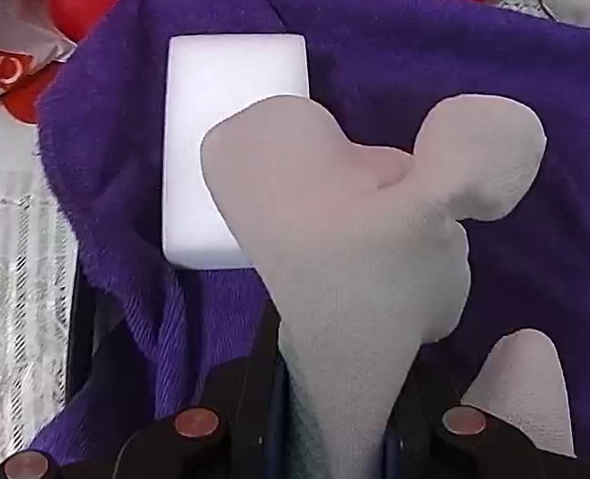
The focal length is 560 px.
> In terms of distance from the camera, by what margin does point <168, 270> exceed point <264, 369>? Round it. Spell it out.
Eight centimetres.
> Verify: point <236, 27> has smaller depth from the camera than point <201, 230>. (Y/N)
N.
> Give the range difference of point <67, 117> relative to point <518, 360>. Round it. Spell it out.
Six centimetres.
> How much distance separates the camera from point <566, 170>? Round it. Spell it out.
Twenty-three centimetres.
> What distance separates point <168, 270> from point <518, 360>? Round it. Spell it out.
Eleven centimetres.
